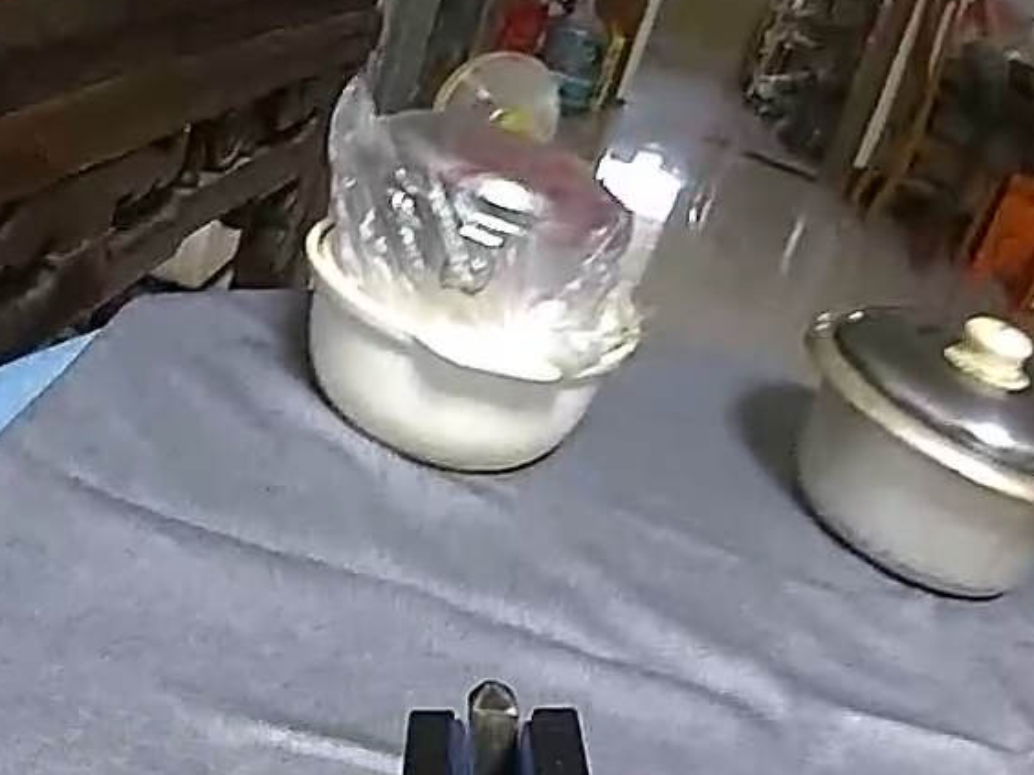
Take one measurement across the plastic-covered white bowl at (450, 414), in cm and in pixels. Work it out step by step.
Actual size ~ 14.8 cm
Edges: (311, 316), (577, 421)
Size in pixels = sqrt((577 - 311)**2 + (421 - 316)**2) = 286 px
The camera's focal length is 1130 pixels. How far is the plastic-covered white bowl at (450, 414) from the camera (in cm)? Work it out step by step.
Depth = focal length * actual size / size in pixels = 1130 * 14.8 / 286 = 58.5 cm
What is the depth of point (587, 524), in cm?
57.9
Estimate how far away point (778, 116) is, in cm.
486.2
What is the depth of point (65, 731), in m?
0.367
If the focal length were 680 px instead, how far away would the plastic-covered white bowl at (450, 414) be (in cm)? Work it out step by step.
Depth = focal length * actual size / size in pixels = 680 * 14.8 / 286 = 35.2 cm
